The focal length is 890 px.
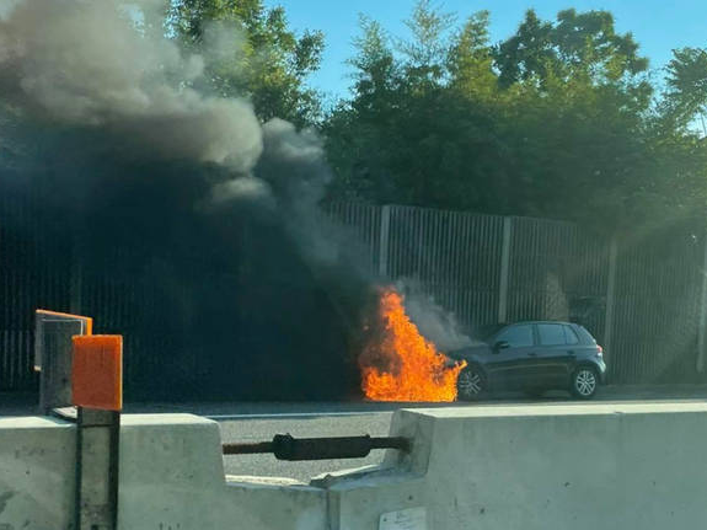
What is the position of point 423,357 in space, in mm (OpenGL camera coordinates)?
(1123, -1478, -14264)

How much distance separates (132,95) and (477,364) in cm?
739

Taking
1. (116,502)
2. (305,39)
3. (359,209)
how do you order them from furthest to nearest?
1. (305,39)
2. (359,209)
3. (116,502)

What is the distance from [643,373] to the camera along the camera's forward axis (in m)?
22.0

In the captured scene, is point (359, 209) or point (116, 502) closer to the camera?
point (116, 502)

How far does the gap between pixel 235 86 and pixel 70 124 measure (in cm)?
459

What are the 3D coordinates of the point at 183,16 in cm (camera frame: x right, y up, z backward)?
(-359, 526, -1888)

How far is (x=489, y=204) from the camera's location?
21284 mm

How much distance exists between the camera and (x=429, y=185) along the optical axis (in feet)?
70.0

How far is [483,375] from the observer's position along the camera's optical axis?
14770 mm

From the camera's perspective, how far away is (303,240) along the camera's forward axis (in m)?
15.4

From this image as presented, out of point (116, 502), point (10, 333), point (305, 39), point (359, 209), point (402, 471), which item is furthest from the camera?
point (305, 39)

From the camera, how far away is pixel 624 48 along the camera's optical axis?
40329 mm

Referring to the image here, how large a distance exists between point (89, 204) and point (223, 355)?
10.9ft

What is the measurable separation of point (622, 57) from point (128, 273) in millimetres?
16838

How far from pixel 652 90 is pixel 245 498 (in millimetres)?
21906

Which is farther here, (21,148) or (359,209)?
(359,209)

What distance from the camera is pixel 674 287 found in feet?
74.3

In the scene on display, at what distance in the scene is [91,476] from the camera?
3129mm

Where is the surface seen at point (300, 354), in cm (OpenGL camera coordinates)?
(-91, -155, -1542)

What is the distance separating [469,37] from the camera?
75.4ft

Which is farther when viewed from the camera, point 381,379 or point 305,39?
point 305,39

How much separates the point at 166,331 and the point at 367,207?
4.84m
